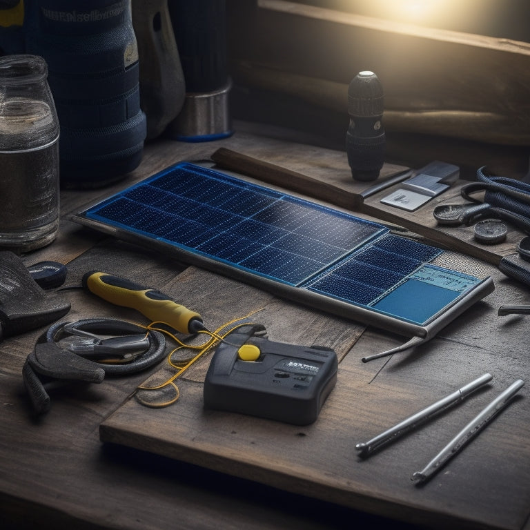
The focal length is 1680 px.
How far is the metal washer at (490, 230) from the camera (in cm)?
155.8
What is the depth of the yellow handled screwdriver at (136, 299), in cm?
145.7
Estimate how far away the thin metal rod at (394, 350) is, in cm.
140.7
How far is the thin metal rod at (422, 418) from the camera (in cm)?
132.4
